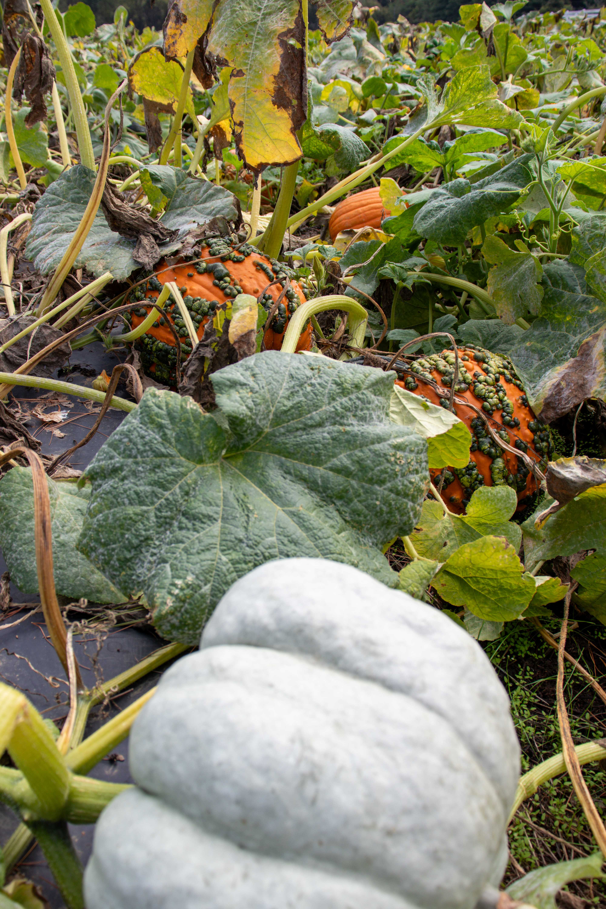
> Depth of the warty orange pumpkin at <209, 297> from the viewer in centimetres? Return JSON.
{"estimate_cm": 95.9}
> I'm wondering whether the warty orange pumpkin at <209, 297> is less wide than 8.9 centimeters. Return JSON.
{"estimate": false}
> Distance of the yellowing leaf at <486, 580> from the lens in centimetres? Return JSON.
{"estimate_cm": 70.0}
> What's the yellowing leaf at <486, 580>'s width in centimetres? Return JSON.
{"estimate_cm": 8.9}
> For this image, determine the depth of the thick vine stem at <86, 215>. Answer in centimetres. Return JSON.
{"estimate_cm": 90.0}
> What would the large green leaf at <251, 482> measure tip to tip in centimetres? Return JSON.
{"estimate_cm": 29.7}
> Teleop here, how wide is the yellow stem at <10, 123> so I can set the jaws in centimetres? Return JSON.
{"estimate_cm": 1.3}
